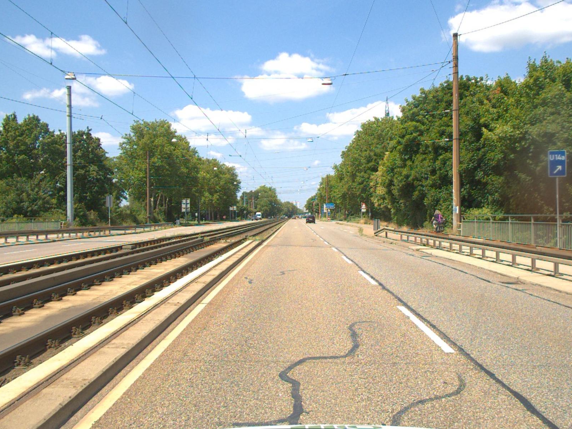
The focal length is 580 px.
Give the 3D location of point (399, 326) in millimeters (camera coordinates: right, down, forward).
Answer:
(1531, 1452, 7775)

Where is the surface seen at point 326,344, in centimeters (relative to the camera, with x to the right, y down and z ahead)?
(47, 144, 670)

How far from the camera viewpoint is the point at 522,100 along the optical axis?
29904 mm

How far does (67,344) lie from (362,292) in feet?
19.0

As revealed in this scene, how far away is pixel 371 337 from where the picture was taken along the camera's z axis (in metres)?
7.03

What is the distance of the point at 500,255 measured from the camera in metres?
17.6

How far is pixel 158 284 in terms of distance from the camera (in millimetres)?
11318

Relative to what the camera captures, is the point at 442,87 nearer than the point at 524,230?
No

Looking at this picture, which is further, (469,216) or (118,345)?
(469,216)

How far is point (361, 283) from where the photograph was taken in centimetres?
1242

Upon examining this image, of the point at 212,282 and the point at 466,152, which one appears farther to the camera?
the point at 466,152

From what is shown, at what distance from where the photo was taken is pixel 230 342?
6.79 m

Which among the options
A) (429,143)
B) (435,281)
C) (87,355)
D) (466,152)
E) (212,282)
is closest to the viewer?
(87,355)

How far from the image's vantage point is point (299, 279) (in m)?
13.0

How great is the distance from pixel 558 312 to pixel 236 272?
7.92 metres

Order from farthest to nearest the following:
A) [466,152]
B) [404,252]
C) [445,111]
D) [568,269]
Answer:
1. [445,111]
2. [466,152]
3. [404,252]
4. [568,269]

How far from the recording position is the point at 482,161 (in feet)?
112

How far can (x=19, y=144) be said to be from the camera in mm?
53731

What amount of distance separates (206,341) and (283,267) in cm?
908

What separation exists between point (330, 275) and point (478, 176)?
922 inches

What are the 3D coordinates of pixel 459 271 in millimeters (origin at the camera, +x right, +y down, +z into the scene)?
(4611, 1438, 15210)

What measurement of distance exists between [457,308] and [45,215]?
47644 mm

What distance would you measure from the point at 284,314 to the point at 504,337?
3221mm
